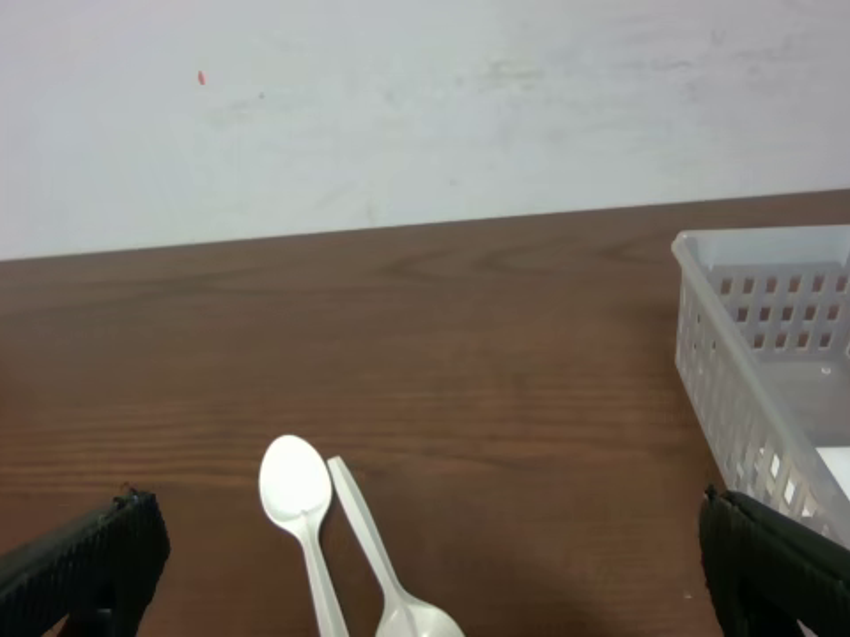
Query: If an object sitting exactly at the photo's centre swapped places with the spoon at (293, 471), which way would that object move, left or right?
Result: left
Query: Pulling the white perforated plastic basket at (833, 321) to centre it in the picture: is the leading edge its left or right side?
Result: left
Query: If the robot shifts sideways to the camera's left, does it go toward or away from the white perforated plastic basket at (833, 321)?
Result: away from
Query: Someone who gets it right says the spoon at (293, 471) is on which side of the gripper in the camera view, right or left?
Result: left
